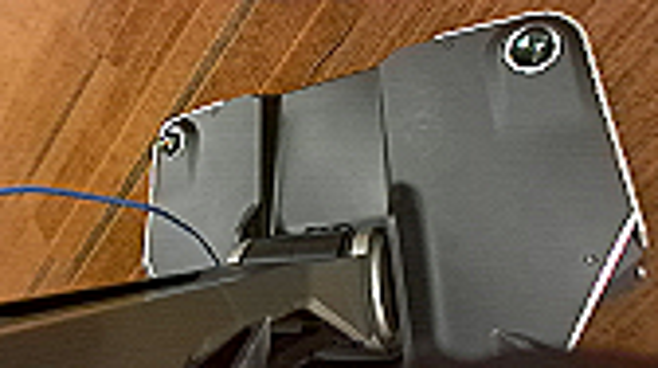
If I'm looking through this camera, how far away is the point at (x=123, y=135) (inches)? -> 39.8
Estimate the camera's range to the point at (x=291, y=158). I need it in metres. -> 0.537
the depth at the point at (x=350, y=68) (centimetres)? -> 77.6
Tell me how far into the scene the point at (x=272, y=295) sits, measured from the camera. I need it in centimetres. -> 21.8
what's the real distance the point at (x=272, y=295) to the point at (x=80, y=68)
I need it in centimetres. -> 126.1
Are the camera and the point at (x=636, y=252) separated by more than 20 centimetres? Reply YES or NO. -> YES
